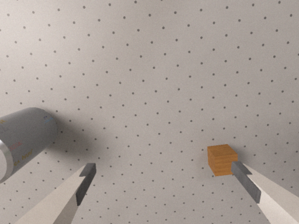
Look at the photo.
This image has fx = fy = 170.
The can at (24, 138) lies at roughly 22 cm from the camera.
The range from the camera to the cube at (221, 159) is 28 cm.
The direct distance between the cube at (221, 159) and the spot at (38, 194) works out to 35 cm.
